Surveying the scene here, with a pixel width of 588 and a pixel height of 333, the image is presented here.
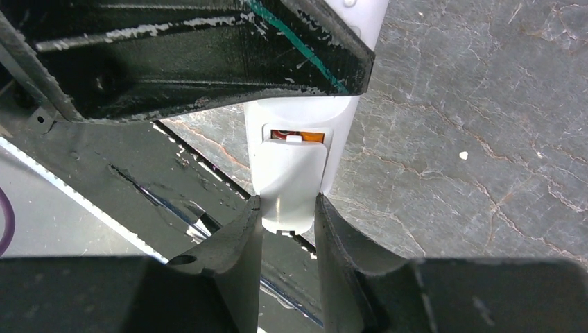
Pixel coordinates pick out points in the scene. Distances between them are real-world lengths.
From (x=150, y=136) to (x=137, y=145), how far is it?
0.053 feet

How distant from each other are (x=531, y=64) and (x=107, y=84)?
0.260m

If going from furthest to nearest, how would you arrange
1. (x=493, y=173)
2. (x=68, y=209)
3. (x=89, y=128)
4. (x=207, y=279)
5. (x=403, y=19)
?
(x=68, y=209), (x=89, y=128), (x=493, y=173), (x=403, y=19), (x=207, y=279)

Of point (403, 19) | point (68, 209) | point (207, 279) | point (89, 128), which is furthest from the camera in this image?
point (68, 209)

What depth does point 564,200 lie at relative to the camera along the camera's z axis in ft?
0.787

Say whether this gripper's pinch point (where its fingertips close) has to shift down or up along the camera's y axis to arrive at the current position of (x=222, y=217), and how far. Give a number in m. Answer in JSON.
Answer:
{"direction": "down", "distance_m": 0.031}

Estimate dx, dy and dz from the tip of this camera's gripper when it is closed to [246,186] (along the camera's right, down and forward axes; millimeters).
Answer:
(-41, 0, 124)

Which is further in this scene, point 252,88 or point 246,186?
point 246,186

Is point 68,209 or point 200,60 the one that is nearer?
point 200,60

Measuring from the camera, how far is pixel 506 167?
237 mm

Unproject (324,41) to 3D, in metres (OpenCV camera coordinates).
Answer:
(0.008, -0.031, 0.075)

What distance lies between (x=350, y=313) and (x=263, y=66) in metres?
0.064

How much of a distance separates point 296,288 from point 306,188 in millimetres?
208

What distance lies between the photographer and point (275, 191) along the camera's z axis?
0.132m

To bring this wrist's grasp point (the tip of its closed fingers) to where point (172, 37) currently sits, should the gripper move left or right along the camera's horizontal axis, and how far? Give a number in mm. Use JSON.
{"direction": "left", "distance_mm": 29}

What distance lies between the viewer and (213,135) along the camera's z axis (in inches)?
10.26

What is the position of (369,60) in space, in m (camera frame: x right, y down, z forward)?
(0.021, -0.029, 0.081)

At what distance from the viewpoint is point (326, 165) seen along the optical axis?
0.126 metres

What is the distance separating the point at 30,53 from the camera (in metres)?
0.064

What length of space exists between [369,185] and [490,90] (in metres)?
0.115

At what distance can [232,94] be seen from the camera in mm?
84

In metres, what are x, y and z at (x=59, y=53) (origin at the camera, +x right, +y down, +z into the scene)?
(-0.052, -0.025, 0.066)

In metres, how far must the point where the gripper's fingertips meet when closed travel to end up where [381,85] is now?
0.132

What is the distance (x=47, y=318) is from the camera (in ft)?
0.098

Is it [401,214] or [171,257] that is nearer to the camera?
[401,214]

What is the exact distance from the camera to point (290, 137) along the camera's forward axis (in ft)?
0.372
